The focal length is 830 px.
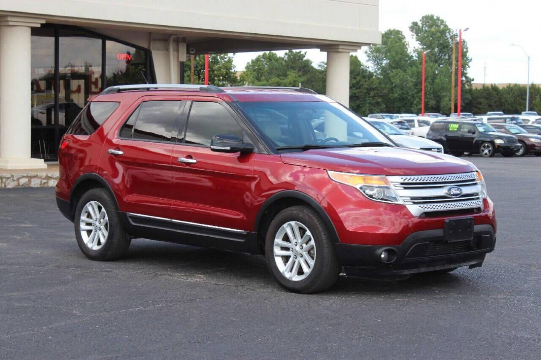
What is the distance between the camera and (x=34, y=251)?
931 centimetres

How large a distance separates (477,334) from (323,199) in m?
1.72

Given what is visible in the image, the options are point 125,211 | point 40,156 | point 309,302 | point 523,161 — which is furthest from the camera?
point 523,161

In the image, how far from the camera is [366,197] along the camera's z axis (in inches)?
265

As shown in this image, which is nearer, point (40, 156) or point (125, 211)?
point (125, 211)

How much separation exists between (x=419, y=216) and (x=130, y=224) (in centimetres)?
317

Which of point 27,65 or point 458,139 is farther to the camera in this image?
point 458,139

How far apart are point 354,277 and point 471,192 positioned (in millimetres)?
1266

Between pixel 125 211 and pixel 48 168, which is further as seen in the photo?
pixel 48 168

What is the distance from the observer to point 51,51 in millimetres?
20141

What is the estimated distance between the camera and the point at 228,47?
24.5 metres

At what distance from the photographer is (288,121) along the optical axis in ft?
25.8

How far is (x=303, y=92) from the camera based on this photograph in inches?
337

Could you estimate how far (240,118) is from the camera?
7684 millimetres

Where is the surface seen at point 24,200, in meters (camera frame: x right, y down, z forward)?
(-4.31, 0.37, 14.55)

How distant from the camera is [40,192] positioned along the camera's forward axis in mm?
16141

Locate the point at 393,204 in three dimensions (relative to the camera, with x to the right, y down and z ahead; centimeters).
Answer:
(99, 20, 669)

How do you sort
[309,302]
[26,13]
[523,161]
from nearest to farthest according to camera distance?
1. [309,302]
2. [26,13]
3. [523,161]

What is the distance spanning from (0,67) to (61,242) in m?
8.46

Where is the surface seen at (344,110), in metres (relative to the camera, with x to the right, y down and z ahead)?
(0.77, -0.72, 8.60)

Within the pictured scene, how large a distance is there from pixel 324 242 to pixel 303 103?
1862mm

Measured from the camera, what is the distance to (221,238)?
7.65 metres

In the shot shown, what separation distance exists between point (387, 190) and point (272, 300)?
1.31 m
